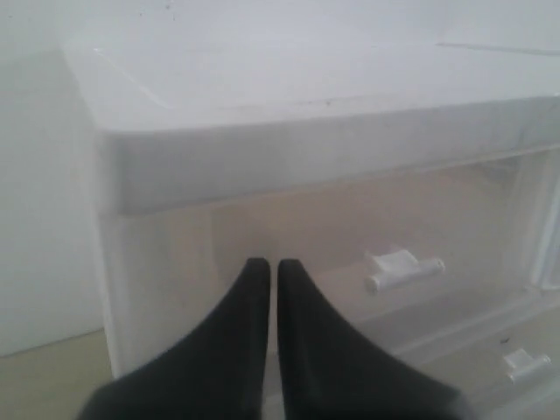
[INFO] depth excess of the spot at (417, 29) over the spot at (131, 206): 31.4 centimetres.
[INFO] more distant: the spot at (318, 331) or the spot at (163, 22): The spot at (163, 22).
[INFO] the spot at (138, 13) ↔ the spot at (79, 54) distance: 5.1 centimetres.
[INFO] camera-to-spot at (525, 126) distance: 16.7 centimetres.
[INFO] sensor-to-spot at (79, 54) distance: 29.8 centimetres.
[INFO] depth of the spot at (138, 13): 31.2 centimetres.
